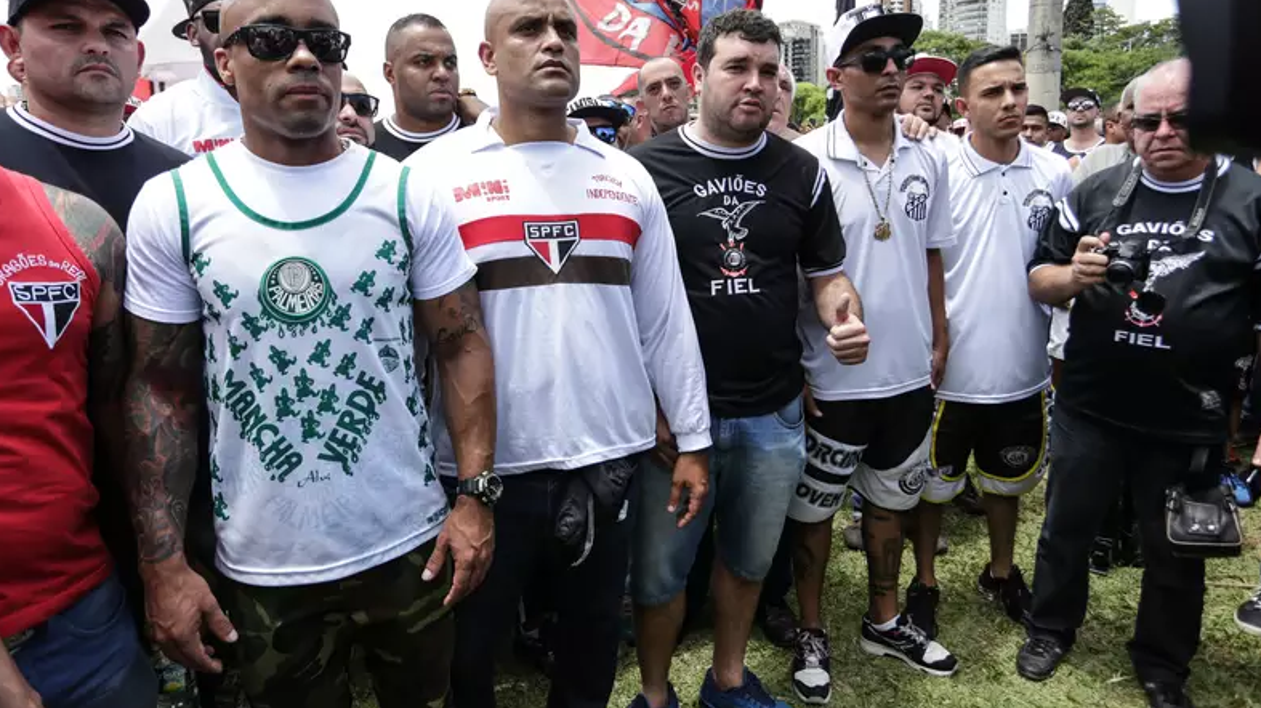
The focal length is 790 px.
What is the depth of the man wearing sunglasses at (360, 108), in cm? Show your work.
Endpoints: (356, 75), (349, 140)
Actual size ~ 32.4 cm
Size in pixels = sqrt((356 - 349)**2 + (140 - 75)**2) = 65 px
Distance = focal length * actual size / size in pixels = 790 * 32.4 / 65 = 393.8 cm
